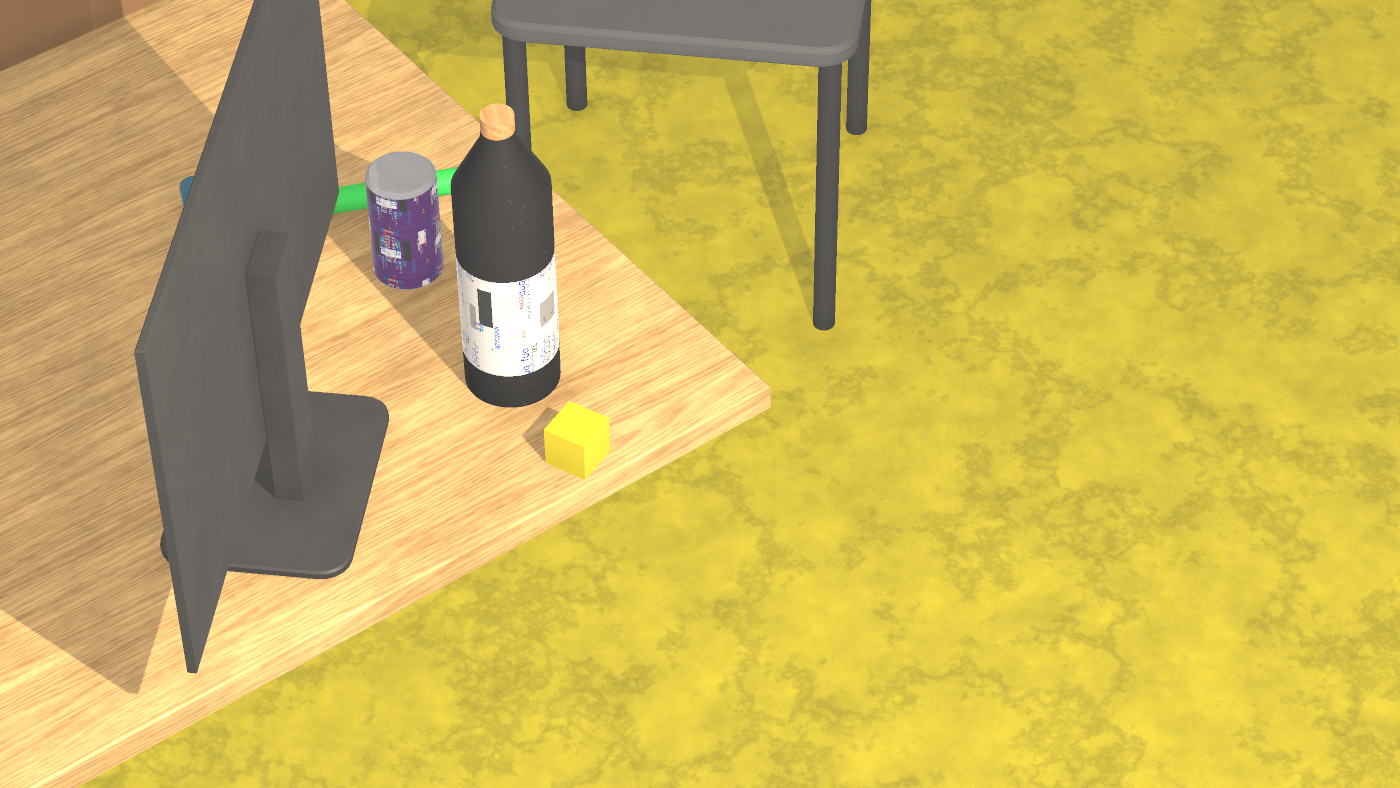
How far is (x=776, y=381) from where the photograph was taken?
4.445 m

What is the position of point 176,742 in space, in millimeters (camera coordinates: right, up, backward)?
(-593, -395, -4041)

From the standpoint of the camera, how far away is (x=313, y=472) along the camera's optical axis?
3.168 meters

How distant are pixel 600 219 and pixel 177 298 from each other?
195.1 cm

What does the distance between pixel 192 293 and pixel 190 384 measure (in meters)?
0.073

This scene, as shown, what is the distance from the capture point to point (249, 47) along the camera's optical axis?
9.529ft

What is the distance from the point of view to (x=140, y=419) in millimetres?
3230

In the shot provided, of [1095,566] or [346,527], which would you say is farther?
[1095,566]

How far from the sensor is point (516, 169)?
3.066 meters

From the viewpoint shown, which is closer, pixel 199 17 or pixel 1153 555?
pixel 199 17

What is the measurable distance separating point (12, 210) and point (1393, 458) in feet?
5.837

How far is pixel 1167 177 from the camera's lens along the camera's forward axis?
4.711 m

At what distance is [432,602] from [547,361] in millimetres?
1023

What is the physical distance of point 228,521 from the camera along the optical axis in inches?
117.07

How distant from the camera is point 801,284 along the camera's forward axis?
4570mm

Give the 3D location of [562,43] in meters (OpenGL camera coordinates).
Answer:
(-0.163, 0.416, -4.229)

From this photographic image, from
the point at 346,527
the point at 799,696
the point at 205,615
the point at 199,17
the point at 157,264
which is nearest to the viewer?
the point at 205,615
